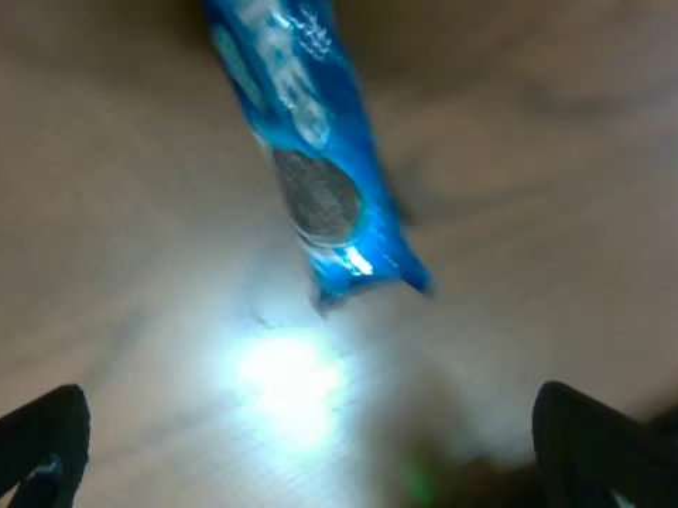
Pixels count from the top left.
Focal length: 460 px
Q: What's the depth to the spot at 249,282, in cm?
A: 22.2cm
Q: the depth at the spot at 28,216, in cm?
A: 20.0cm
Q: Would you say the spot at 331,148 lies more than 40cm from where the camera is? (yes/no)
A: no
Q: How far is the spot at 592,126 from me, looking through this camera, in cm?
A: 22.7cm
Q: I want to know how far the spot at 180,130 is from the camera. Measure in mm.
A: 201mm
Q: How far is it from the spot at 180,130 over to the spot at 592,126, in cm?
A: 19.4cm
